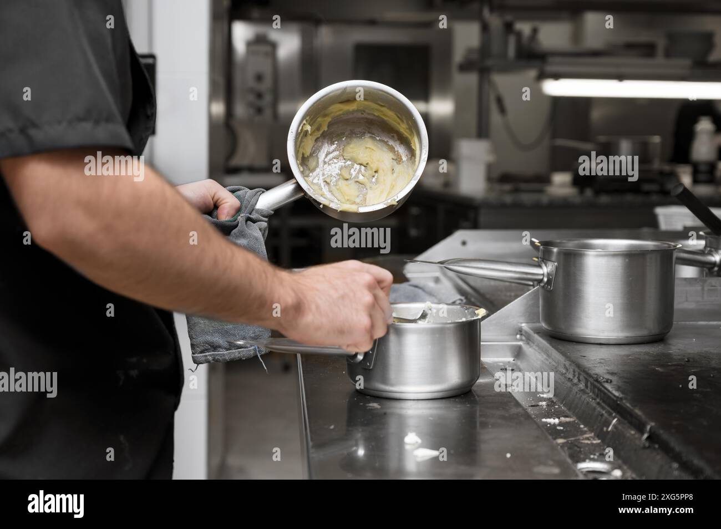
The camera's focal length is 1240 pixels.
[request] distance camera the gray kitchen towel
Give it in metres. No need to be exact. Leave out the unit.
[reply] 1.5
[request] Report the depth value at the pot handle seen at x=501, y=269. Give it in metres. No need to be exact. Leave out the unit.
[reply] 1.6
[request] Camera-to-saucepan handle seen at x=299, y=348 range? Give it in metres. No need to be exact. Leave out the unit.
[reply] 1.4
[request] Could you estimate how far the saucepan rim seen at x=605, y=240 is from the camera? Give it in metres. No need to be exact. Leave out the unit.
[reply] 1.7
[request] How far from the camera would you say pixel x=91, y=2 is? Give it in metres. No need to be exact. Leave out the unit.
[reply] 1.2
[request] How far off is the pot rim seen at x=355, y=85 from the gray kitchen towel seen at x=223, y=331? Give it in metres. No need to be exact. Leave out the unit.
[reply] 0.3
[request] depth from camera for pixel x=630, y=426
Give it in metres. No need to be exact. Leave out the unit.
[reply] 1.3
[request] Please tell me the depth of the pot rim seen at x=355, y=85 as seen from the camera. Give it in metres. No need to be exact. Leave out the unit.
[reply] 1.5
